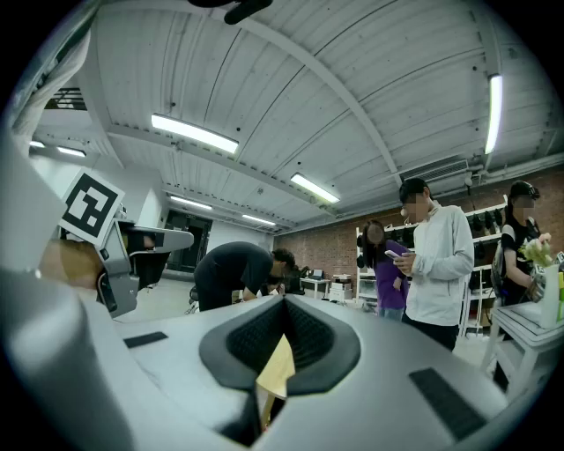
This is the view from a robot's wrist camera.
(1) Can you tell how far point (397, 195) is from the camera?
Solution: Approximately 2.64 m.
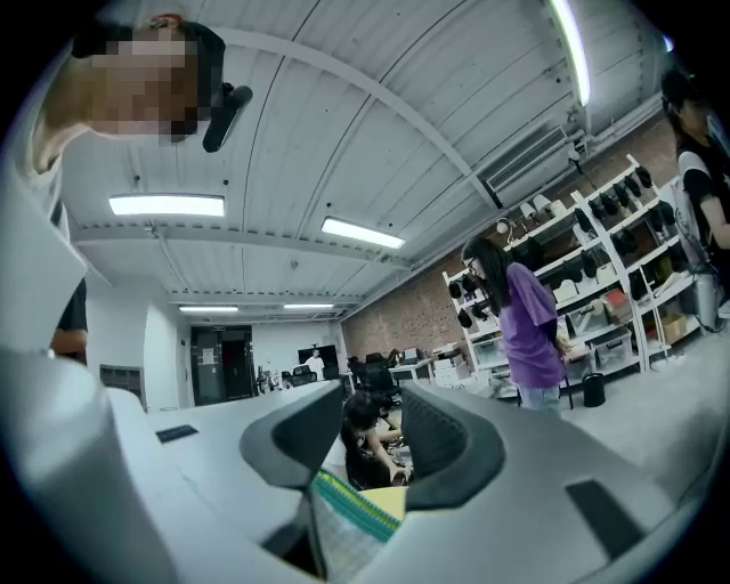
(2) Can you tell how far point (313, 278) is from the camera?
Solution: Approximately 3.65 m.
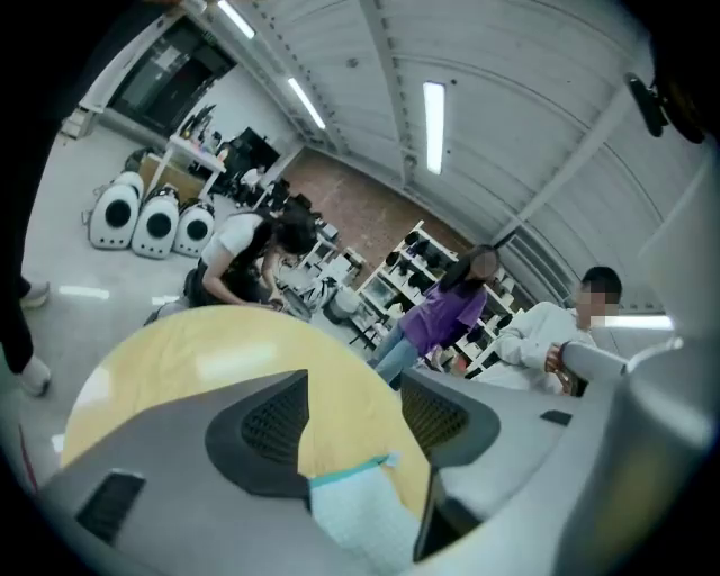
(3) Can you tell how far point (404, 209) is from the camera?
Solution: Approximately 3.23 m.
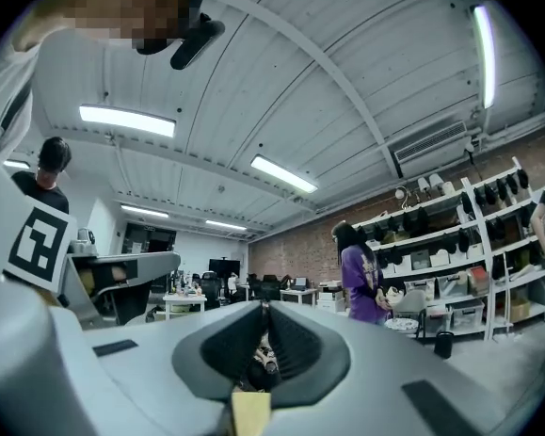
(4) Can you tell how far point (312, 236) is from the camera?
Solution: Approximately 3.69 m.
